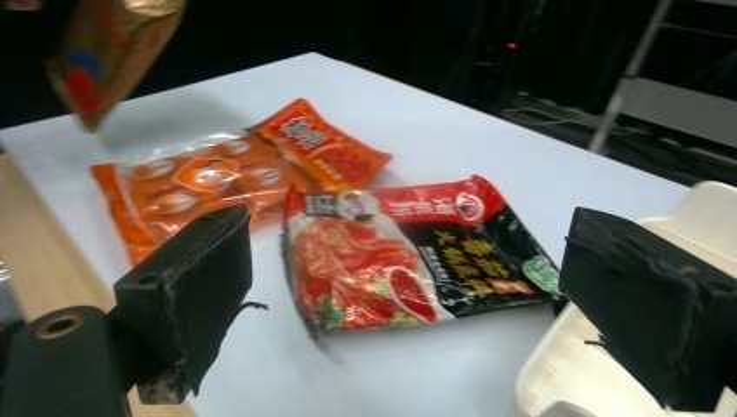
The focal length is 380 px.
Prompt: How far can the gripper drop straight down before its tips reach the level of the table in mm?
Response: The tips are 155 mm up.

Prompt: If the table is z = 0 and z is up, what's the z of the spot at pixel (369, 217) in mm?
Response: It's 23 mm up.

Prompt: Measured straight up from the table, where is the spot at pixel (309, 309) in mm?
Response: It's 32 mm up.

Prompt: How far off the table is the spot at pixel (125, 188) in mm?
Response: Its height is 16 mm.

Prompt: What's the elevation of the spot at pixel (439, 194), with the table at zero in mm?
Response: Its height is 25 mm.

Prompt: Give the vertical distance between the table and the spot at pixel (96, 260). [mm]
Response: Its height is 0 mm.

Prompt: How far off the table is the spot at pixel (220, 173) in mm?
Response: Its height is 23 mm.

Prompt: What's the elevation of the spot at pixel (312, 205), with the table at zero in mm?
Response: It's 34 mm up.

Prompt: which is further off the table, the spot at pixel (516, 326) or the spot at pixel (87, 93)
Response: The spot at pixel (87, 93) is higher.

